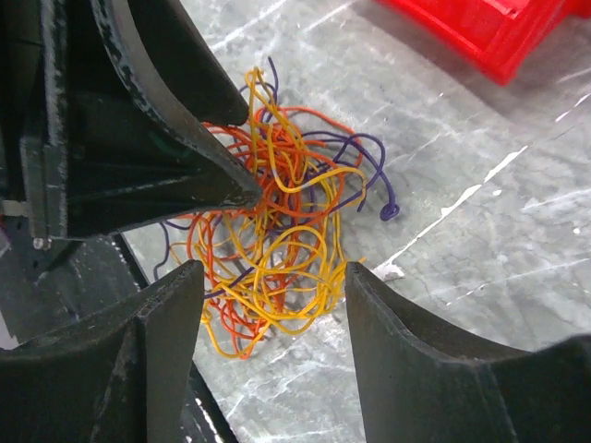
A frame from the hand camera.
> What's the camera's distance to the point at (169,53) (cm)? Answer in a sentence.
The camera is 16.1 cm from the point at (169,53).
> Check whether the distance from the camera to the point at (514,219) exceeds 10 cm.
yep
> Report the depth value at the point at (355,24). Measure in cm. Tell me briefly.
Around 23.7 cm.
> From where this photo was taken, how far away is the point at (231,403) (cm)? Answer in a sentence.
That's 23.3 cm.
